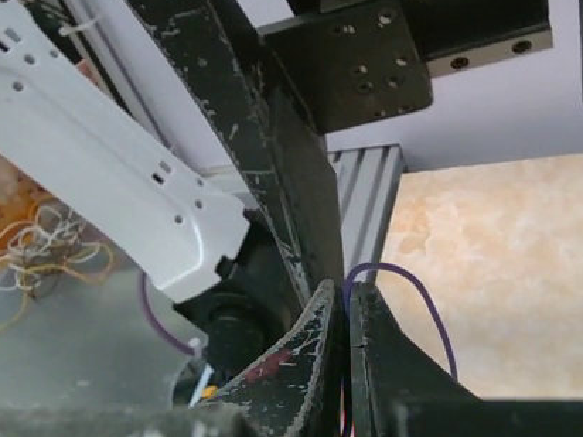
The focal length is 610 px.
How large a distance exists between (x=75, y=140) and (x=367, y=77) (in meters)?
0.225

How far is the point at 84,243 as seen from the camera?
758mm

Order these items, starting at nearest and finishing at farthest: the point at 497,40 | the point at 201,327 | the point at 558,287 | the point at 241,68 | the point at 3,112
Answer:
the point at 241,68 → the point at 497,40 → the point at 3,112 → the point at 201,327 → the point at 558,287

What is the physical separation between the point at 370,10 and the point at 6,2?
263 millimetres

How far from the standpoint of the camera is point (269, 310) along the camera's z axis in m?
0.402

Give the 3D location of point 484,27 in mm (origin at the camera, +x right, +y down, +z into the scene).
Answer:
(58, -57, 177)

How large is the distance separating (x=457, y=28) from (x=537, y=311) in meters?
0.337

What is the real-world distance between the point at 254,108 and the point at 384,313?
0.219 feet

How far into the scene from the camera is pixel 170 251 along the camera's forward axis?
38.6 centimetres

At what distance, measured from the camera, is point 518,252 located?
50.7 centimetres

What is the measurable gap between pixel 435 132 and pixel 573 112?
0.147 meters

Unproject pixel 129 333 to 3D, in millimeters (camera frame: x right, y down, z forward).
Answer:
(-154, 110, 615)

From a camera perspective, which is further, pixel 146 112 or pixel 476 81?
pixel 146 112

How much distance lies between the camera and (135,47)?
2.304ft

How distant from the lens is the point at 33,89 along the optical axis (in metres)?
0.350

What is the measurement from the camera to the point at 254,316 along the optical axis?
40.2cm

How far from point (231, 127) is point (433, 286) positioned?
0.392 metres

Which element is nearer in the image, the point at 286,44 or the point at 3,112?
the point at 286,44

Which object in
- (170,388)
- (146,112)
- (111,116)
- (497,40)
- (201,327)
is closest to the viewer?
(497,40)

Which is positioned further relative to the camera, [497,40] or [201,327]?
[201,327]

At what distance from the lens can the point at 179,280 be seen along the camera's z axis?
15.42 inches

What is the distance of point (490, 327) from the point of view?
46.4 cm

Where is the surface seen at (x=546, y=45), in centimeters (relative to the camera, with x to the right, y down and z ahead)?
(7.8, -5.3, 17.7)
